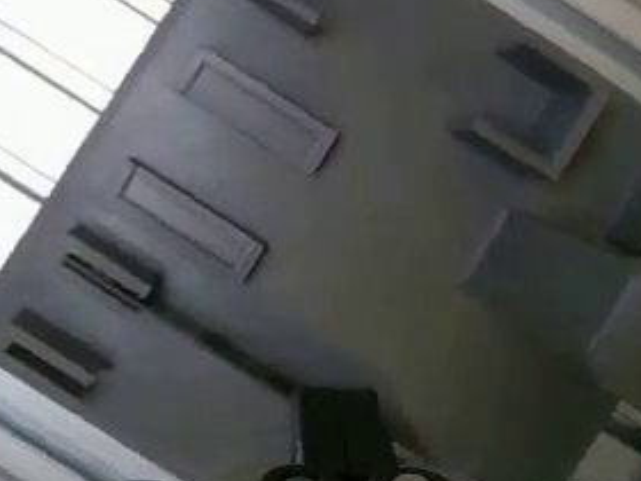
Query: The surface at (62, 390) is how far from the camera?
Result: 308 mm
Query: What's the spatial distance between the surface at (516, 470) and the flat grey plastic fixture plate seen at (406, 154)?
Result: 123 mm
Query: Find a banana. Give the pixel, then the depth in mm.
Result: The camera can't see the banana from here.
